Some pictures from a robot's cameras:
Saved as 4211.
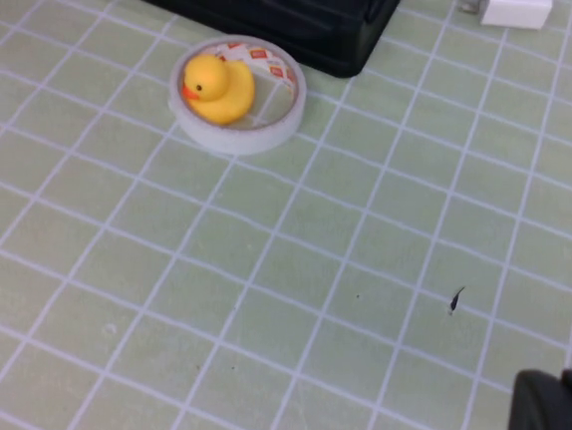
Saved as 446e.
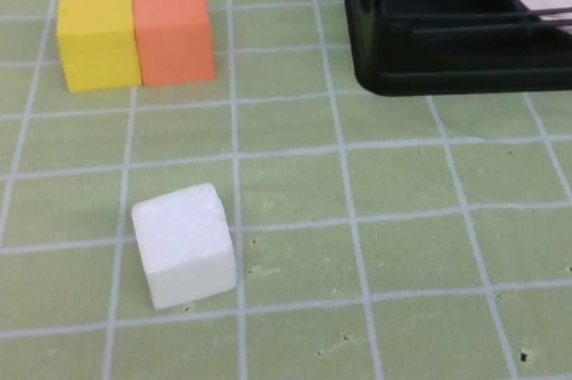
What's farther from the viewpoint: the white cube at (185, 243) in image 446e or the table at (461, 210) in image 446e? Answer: Between the table at (461, 210) in image 446e and the white cube at (185, 243) in image 446e, the one that lies farther from the camera is the table.
